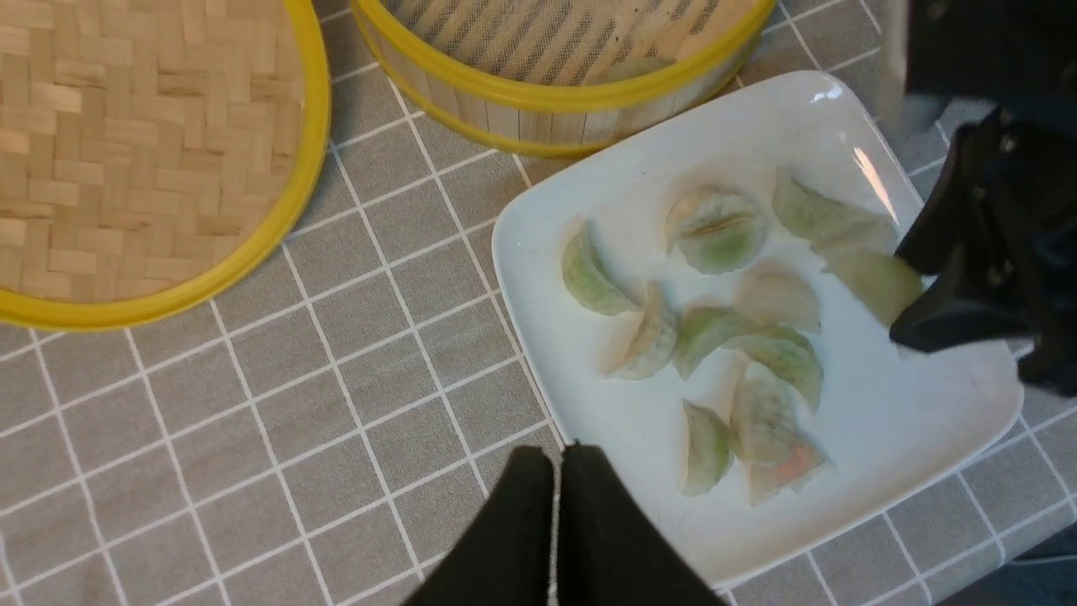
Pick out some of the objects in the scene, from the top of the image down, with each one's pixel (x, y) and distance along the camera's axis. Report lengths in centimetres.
round bamboo steamer basket: [511, 76]; 42.4 cm
round bamboo steamer basket: [154, 154]; 42.6 cm
white rectangular plate: [891, 423]; 41.2 cm

